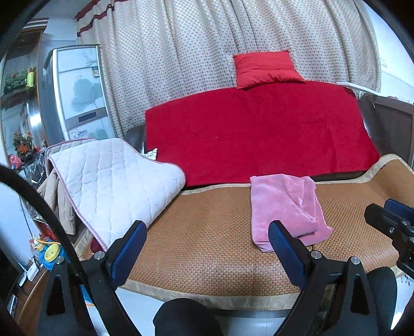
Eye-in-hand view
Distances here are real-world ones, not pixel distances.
**how far pixel (323,249) from pixel (188,226)**
439mm

**Does pixel (106,67) sit beyond the 2000mm mark from the camera?**
No

**Could you estimate how far pixel (90,234) is from the camera?**
601mm

**Figure out the depth difference between pixel (208,178) and the closer pixel (188,226)**
253mm

**By how much does the camera's distance to pixel (323,249) exceed its distance to pixel (108,271)?**
223mm

**Distance from camera to pixel (307,280): does it exceed 43mm?**
Yes

**Please compute the straight-line distance between pixel (208,178) and pixel (90,234).**
684mm

